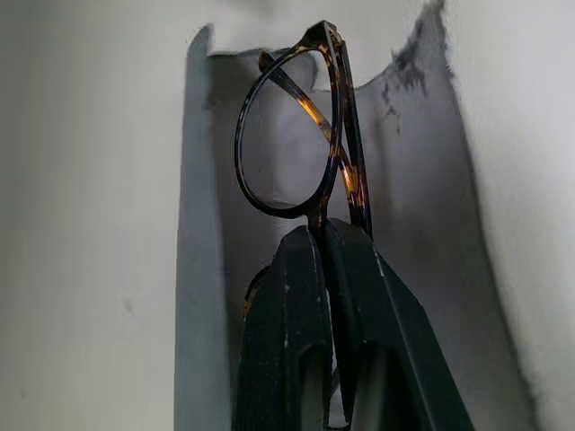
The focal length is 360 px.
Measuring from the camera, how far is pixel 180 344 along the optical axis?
0.123 m

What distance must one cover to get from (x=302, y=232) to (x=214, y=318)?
0.180 ft

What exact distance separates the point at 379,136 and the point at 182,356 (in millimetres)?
115

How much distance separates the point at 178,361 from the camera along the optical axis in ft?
0.397

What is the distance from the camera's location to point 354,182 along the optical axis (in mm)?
106

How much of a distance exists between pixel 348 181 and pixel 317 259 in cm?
3.9

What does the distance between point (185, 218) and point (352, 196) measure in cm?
6.6

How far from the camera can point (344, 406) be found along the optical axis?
0.224 ft

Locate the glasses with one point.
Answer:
(296,144)

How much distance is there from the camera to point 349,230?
0.280ft

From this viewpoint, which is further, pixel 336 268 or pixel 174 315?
pixel 174 315

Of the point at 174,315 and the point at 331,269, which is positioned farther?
the point at 174,315

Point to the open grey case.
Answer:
(404,180)

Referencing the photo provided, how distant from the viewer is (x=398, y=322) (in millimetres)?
61

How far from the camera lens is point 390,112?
6.05 inches

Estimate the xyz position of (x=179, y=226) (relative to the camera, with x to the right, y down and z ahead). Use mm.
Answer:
(-39, 5, 135)

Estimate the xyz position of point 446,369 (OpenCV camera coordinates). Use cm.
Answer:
(2.7, 2.6, 5.8)

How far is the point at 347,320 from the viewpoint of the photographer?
0.063 meters
